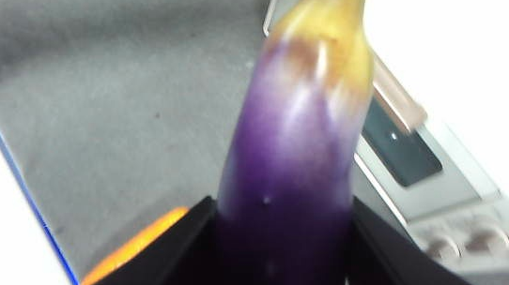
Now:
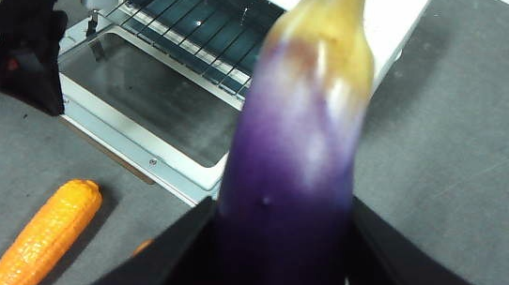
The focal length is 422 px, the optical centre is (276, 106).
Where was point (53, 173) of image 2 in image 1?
[166, 187]
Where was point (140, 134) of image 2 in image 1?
hidden
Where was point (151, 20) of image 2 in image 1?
hidden
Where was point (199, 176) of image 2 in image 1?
hidden
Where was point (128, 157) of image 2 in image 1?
hidden
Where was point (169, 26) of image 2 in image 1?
hidden
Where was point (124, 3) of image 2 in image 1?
hidden
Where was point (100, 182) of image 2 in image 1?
hidden
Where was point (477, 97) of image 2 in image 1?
out of view
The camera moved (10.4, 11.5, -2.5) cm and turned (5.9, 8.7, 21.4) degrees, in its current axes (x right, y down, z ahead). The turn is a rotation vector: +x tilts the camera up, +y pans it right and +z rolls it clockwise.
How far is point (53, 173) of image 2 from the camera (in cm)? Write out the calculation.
Same point in image 1: (166, 187)
Lens distortion: small
With the camera's turn undone = (166, 187) rotated by (-5.9, -8.7, -21.4) degrees = (141, 287)
Disparity in y = 287 − 173 = 114 px
Pixels from centre = 287 − 106 = 181 px
Depth = (focal length × move down − pixels from centre × move ahead) ÷ disparity = (422 × 11.5 − 181 × (-2.5)) ÷ 114 = (4853 − (-452.5)) ÷ 114 = 5305.5 ÷ 114 = 46.5 cm
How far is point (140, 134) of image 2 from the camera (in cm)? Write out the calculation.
Same point in image 1: hidden, so can't triangulate
Depth ≈ 44.4 cm
